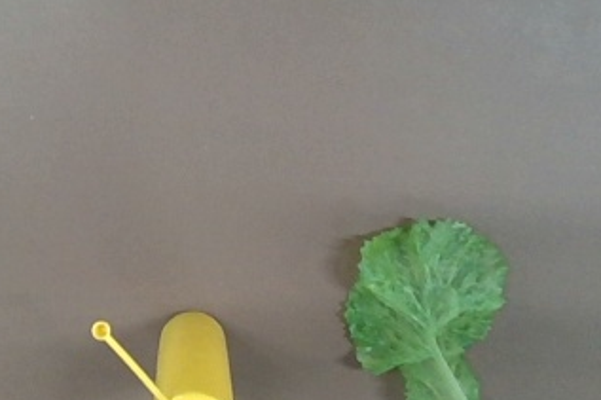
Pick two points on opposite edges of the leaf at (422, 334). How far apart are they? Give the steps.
Actual size ≈ 9.9 cm
Opposite edges: (348, 332), (485, 337)
Size in pixels = √((485 − 348)² + (337 − 332)²) = 137 px
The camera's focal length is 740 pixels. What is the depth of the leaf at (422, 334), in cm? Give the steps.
Distance from the camera = focal length × actual size / size in pixels = 740 × 9.9 / 137 = 53.5 cm
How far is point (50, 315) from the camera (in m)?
0.532
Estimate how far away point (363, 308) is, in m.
0.527
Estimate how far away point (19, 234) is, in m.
0.522
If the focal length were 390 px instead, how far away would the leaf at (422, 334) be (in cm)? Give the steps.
Distance from the camera = focal length × actual size / size in pixels = 390 × 9.9 / 137 = 28.2 cm
